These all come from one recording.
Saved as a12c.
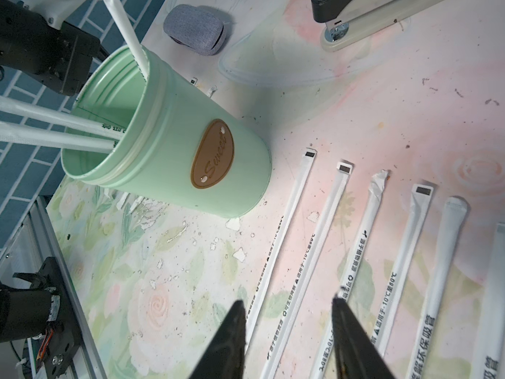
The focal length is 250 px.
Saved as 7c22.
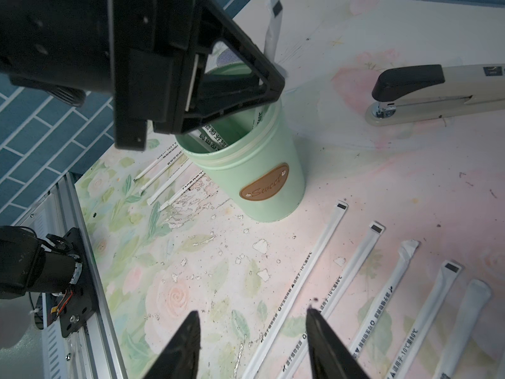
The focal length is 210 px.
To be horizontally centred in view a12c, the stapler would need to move left.
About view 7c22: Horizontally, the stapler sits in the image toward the right.
